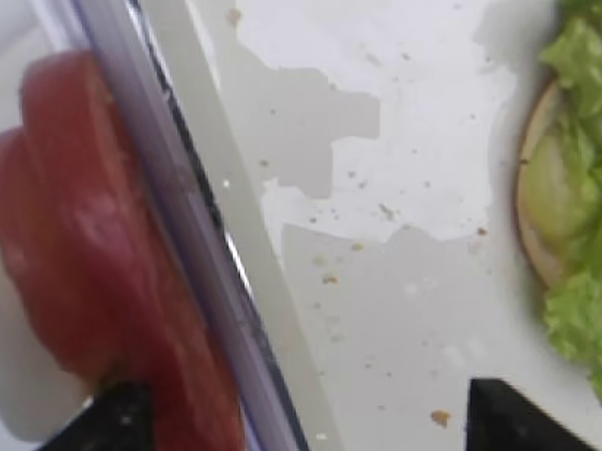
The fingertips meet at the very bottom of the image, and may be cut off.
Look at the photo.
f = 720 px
What's the offset between my fingertips and the red tomato slice @ column 81, row 154, per axis of my own frame? Roughly is fine. -> The move is 39 mm left, 43 mm up and 18 mm forward.
